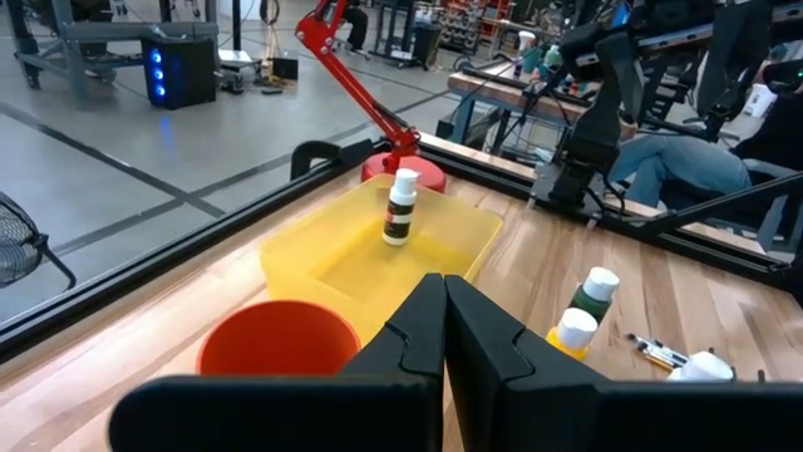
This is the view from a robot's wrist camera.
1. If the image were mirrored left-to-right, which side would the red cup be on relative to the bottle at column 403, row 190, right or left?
Right
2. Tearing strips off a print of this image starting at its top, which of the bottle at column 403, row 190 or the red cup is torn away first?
The bottle
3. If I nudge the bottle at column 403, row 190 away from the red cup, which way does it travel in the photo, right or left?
Right
